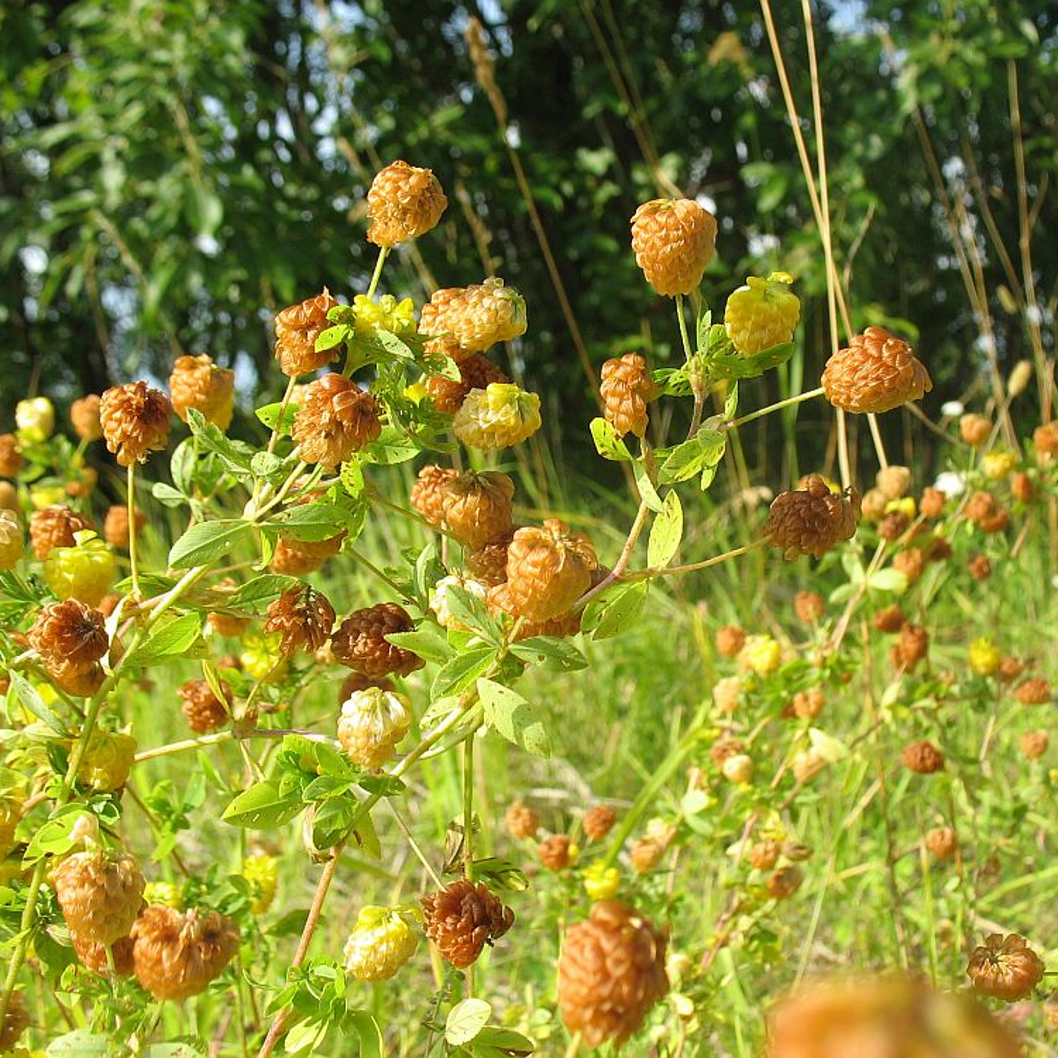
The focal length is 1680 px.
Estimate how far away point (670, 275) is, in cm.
24.4
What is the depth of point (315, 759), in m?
0.249
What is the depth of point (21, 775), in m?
0.272
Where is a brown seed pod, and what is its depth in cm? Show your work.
Location: (875, 374)
Edges: (821, 380), (927, 371)
Apparent span = √((927 - 821)² + (380 - 371)²) = 106 px
True span ≈ 1.5 cm
Depth = focal length × true span / apparent span = 1680 × 1.5 / 106 = 23.8 cm
